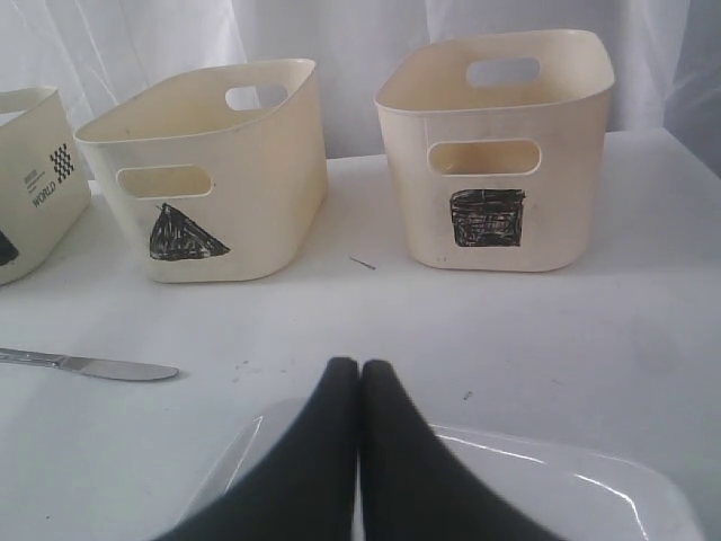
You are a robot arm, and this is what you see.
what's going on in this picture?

a dark gripper points at a white tabletop with a few cream bins with handle holes, a piece of metal cutlery and a clear plastic-looking item on it.

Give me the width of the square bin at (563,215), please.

167 mm

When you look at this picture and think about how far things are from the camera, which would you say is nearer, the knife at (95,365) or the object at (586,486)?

the object at (586,486)

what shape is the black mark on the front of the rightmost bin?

it's roughly a square.

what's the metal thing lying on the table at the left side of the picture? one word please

knife

